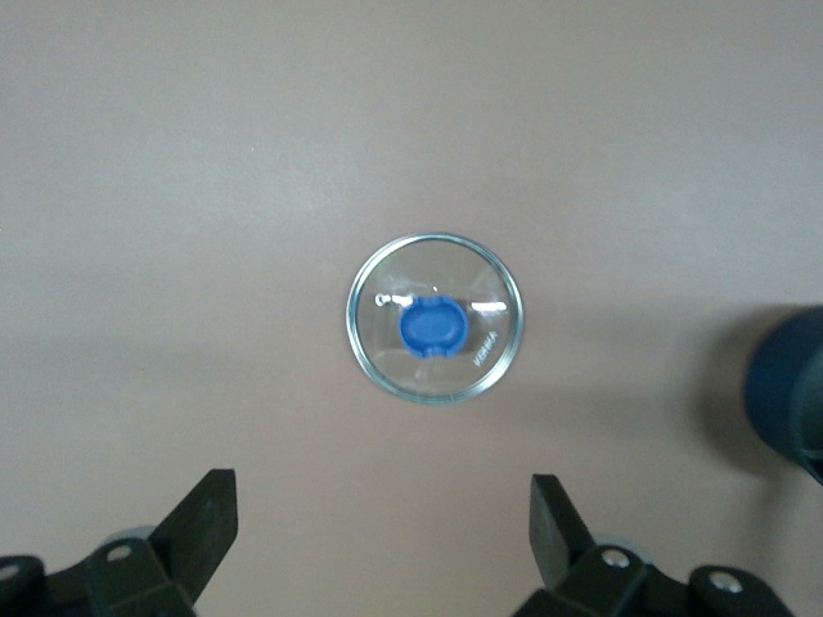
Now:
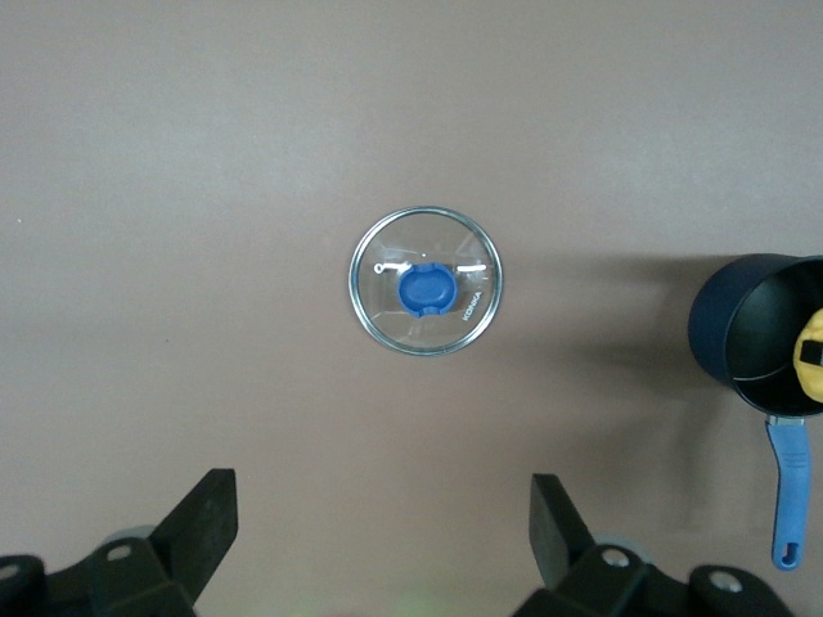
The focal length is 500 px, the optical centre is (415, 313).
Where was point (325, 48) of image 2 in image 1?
[335, 56]
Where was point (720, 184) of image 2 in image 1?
[783, 221]
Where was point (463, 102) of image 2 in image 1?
[485, 118]
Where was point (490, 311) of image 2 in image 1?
[507, 356]
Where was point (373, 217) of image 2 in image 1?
[378, 243]
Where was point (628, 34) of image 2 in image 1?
[675, 48]
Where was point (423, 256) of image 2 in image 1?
[434, 289]
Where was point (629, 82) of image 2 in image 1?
[676, 102]
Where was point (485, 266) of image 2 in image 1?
[504, 304]
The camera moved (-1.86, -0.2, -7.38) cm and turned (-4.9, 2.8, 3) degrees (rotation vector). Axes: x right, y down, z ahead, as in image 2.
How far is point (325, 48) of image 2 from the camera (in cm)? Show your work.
Match in image 1: (335, 56)
Lens distortion: small
Corrected for the turn = (335, 56) rotated by (4.9, -2.8, -3) degrees = (290, 2)
Shift in y = 2 − 48 = -46 px
Pixels from centre = 2 − 313 = -311 px
Depth = (focal length × move down − pixels from centre × move ahead) ÷ shift = (500 × (-0.2) − (-311) × (-7.38)) ÷ (-46) = (-100 − 2295.18) ÷ (-46) = -2395.18 ÷ (-46) = 52.1 cm
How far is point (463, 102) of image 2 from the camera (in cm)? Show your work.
Match in image 1: (485, 118)
Lens distortion: small
Corrected for the turn = (485, 118) rotated by (4.9, -2.8, -3) degrees = (451, 65)
Shift in y = 65 − 102 = -37 px
Pixels from centre = 65 − 313 = -248 px
Depth = (focal length × move down − pixels from centre × move ahead) ÷ shift = (500 × (-0.2) − (-248) × (-7.38)) ÷ (-37) = (-100 − 1830.24) ÷ (-37) = -1930.24 ÷ (-37) = 52.2 cm
